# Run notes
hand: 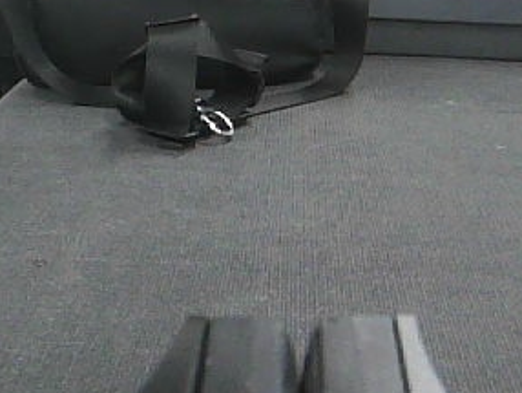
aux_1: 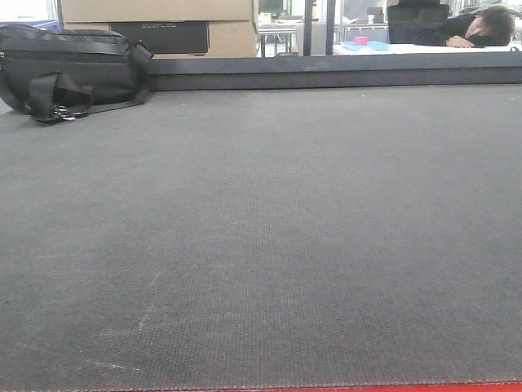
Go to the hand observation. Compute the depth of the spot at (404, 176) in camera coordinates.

Somewhere near 61.4 cm.

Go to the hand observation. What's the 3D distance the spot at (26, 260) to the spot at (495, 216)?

About 27.9 cm apart.

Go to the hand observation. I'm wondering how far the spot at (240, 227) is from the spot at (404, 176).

Close to 14.1 cm.

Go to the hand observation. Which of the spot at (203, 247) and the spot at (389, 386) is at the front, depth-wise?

The spot at (389, 386) sits closer.

